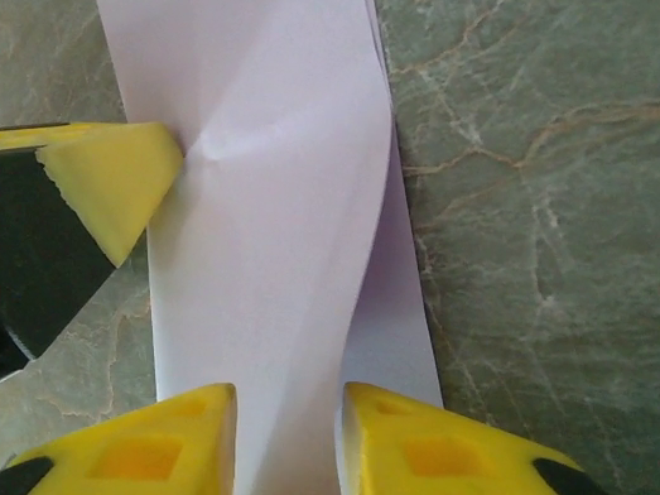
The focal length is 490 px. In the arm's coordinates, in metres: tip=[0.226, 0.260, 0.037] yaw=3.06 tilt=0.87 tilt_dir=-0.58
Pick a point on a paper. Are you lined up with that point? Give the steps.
Paper: at (240, 32)
Going straight down, the gripper lands at: (360, 375)
Error right in the image: about -0.039 m
Error up in the image: about 0.081 m
Image right, in the arm's axes = (cos(yaw), sin(yaw)) = (cos(3.06), sin(3.06)) = (-0.997, 0.082)
Image up, in the arm's axes = (-sin(yaw), cos(yaw)) = (-0.082, -0.997)
Move = error right * image right + error up * image up = -0.039 * (-0.997, 0.082) + 0.081 * (-0.082, -0.997) = (0.032, -0.084) m
New position = tip + move = (0.226, 0.260) + (0.032, -0.084) = (0.258, 0.176) m
Distance to move = sqrt(0.032^2 + (-0.084)^2) = 0.090 m
Lined up (within 0.02 m)? 0.090 >= 0.02, so no
